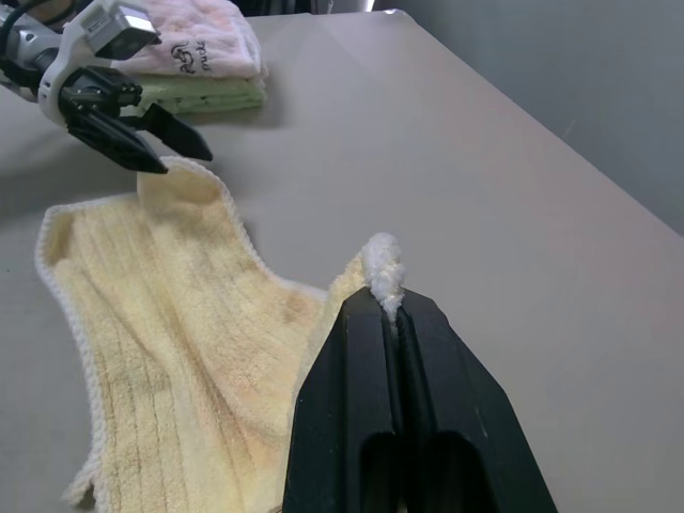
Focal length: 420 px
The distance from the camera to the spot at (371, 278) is 3.6 in.
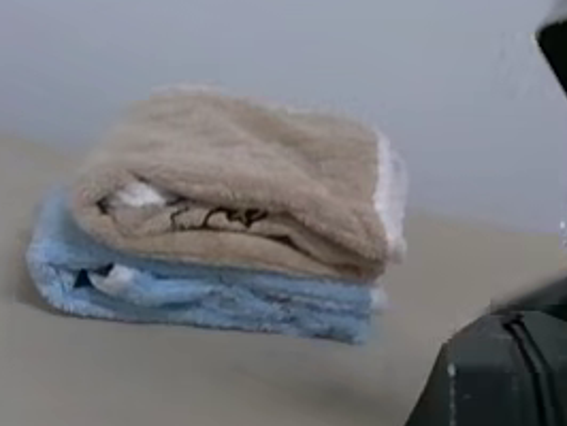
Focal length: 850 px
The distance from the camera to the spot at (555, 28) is 7.7 in.
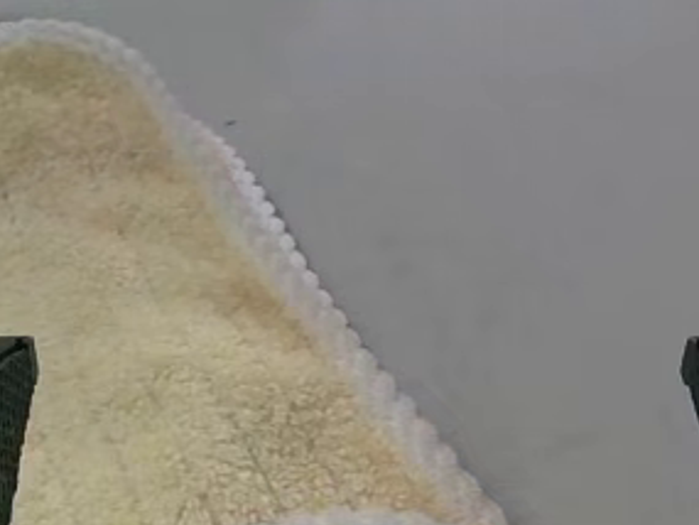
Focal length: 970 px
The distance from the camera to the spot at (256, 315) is 9.3 in.
